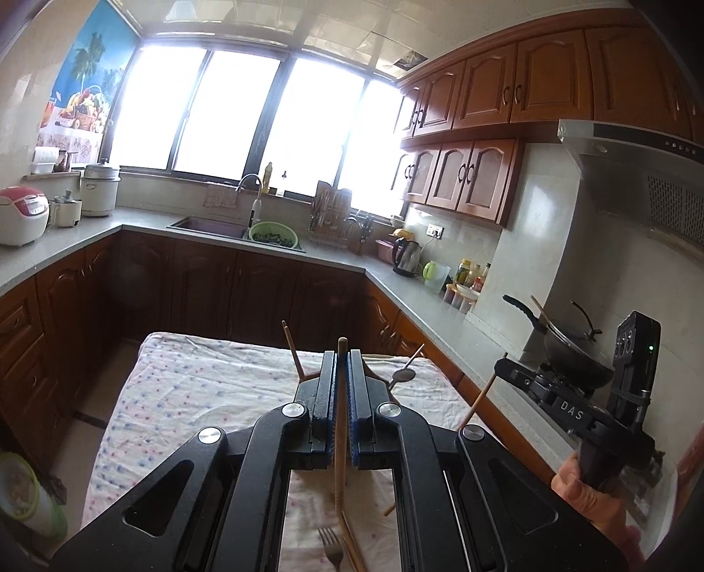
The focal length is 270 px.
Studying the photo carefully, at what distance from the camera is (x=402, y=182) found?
182.6 cm

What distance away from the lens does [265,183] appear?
173.1 cm

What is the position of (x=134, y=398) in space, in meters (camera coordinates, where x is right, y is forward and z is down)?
(-0.357, 0.347, 0.192)

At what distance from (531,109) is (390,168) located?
1.408 metres

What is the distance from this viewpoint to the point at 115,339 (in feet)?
3.938

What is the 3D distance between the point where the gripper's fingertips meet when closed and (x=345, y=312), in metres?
1.487

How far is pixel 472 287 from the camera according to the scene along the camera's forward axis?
1.305 meters

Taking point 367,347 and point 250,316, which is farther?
point 250,316

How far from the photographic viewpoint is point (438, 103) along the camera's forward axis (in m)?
1.274

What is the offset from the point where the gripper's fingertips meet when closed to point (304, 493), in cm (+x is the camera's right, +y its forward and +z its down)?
(-4.9, 17.9, 26.1)

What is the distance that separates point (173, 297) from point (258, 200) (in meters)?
0.812

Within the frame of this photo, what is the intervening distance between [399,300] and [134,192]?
1.961 m

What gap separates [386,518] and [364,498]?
49 millimetres

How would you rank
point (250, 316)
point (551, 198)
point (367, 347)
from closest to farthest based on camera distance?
point (551, 198) → point (367, 347) → point (250, 316)

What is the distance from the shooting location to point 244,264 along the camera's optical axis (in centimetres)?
136.8

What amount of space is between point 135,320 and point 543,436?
1913 millimetres

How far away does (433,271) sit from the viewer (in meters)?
1.460

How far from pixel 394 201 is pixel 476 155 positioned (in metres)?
1.111

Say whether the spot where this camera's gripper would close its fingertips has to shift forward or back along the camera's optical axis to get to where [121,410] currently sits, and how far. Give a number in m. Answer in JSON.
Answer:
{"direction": "forward", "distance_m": 0.179}

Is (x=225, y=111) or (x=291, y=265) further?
(x=225, y=111)

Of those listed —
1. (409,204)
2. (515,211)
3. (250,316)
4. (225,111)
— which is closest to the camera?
(515,211)

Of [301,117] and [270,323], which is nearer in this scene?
[270,323]

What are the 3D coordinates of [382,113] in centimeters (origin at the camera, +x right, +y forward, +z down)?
(36.9, 193.0, -148.1)

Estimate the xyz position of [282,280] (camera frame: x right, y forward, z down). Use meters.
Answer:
(-0.306, 1.453, -0.048)

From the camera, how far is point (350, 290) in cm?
156.7

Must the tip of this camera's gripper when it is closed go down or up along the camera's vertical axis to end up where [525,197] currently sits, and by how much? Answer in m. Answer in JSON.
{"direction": "up", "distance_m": 0.419}

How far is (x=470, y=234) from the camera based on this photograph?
150.8 cm
